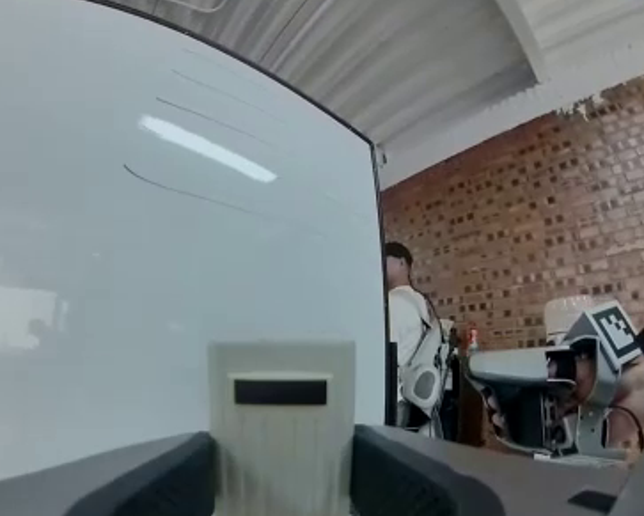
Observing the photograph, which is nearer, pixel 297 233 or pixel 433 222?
pixel 297 233

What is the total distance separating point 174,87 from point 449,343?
1.673 metres

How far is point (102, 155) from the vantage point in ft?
1.002

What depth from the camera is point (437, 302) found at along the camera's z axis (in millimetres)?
1995

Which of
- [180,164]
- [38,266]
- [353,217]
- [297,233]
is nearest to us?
[38,266]

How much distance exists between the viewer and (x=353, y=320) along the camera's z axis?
588 mm

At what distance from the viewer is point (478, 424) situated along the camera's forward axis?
1.406 m

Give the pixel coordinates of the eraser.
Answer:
(281,430)

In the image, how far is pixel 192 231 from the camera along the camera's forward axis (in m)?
0.380

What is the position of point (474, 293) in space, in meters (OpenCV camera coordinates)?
(1.083, 0.227, 1.796)

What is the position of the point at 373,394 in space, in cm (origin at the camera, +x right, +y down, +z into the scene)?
(12.7, 31.3, 57.3)

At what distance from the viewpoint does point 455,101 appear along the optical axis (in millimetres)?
2146

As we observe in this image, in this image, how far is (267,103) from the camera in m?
0.583

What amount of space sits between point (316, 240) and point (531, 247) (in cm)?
167.8

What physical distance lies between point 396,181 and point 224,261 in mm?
2420

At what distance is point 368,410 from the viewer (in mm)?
549

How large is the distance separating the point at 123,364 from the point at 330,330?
1.245ft

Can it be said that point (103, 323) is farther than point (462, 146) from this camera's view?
No
